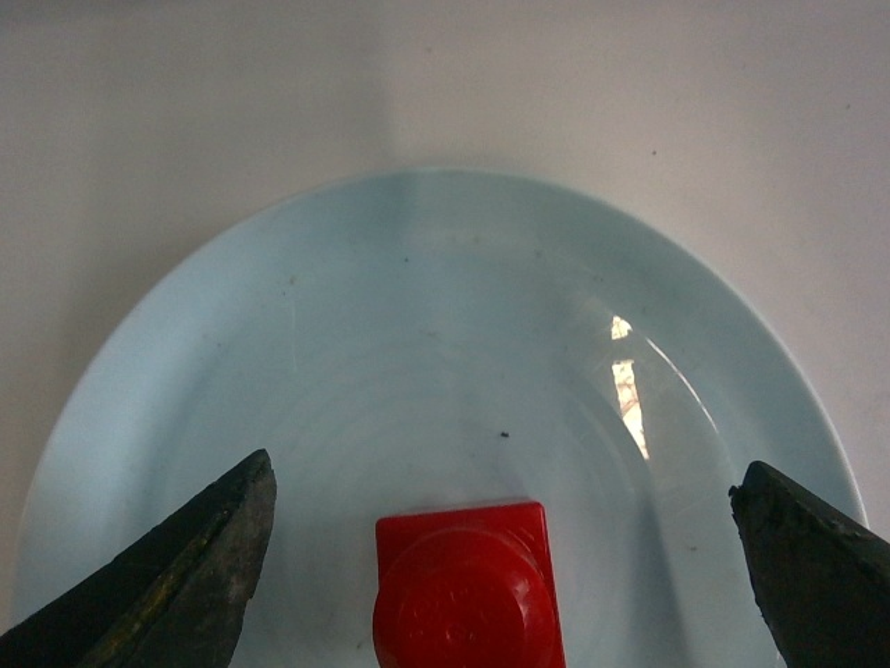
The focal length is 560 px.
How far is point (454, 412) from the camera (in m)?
0.14
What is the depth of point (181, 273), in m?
0.14
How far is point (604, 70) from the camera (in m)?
0.17
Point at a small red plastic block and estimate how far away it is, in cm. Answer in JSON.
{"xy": [469, 586], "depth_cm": 8.4}
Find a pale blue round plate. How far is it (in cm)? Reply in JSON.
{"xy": [419, 320], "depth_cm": 14.6}
